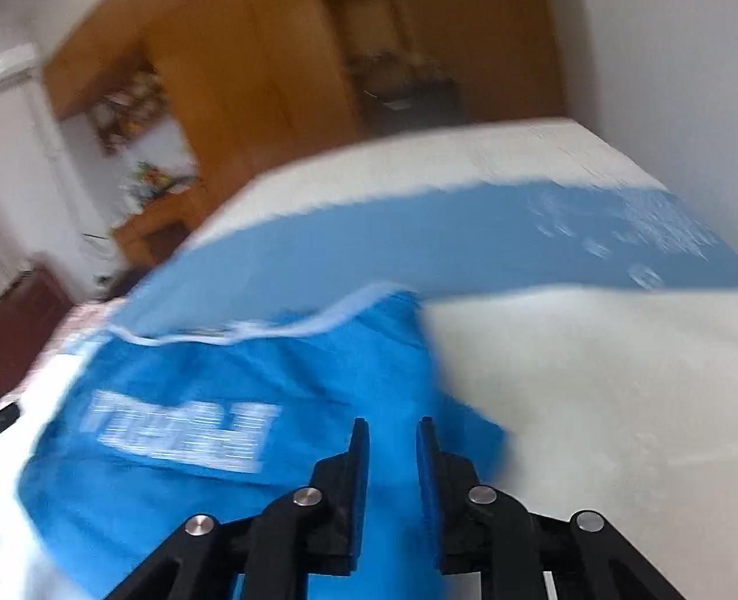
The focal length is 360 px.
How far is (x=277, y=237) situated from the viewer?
1.880 feet

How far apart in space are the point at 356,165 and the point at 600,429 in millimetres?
788

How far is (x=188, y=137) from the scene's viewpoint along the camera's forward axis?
191.3 cm

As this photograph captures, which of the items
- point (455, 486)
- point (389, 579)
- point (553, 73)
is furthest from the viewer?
point (553, 73)

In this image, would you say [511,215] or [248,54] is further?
[248,54]

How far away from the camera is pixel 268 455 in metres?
0.194

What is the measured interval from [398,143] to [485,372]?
2.715ft

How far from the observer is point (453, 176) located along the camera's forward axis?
586 millimetres

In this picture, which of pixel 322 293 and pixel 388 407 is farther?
pixel 322 293

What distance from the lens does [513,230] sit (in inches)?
15.37

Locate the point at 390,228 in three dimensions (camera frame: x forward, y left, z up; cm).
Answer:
(47.8, -2.9, 9.8)

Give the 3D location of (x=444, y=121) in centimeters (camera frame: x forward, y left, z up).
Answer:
(156.1, -35.4, 88.0)

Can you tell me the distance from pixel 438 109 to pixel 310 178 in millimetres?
1057

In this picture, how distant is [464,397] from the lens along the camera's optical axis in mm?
230

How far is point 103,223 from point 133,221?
366 mm

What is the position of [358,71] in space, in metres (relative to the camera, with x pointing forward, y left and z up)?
(1.689, 0.076, 1.278)

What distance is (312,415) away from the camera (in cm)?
21.2

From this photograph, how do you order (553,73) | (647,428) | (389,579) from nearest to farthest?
(389,579) < (647,428) < (553,73)

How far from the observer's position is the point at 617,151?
569mm

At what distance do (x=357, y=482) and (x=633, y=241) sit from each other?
1.293ft

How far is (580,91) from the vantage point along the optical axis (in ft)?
5.356

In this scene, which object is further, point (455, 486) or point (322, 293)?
point (322, 293)

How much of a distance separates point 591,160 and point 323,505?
706 millimetres
